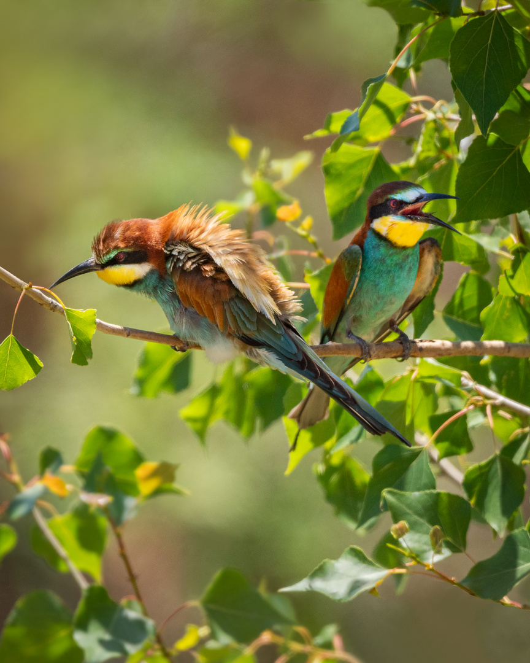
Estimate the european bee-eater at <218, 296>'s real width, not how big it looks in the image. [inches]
about 2.9 in
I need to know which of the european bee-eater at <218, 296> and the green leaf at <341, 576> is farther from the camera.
the european bee-eater
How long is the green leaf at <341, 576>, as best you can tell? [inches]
about 2.1 in
